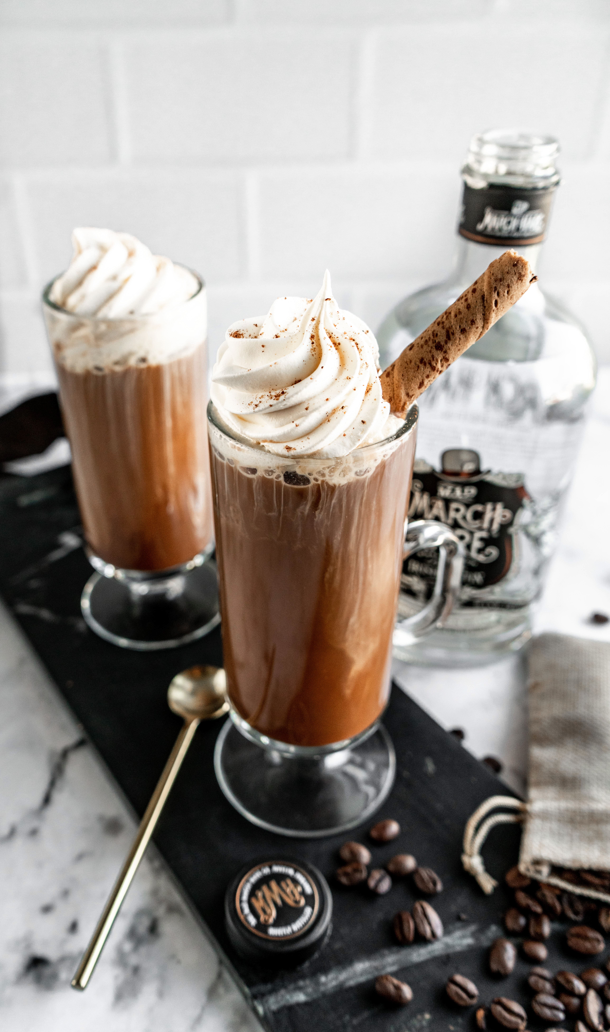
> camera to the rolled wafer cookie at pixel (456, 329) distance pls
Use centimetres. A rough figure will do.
35
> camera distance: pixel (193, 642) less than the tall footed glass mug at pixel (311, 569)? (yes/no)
No.
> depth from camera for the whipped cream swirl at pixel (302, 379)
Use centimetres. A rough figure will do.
35
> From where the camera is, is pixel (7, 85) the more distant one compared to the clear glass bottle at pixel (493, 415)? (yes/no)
Yes.
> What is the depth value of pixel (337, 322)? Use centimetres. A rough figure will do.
36
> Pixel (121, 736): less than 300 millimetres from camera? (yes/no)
No.
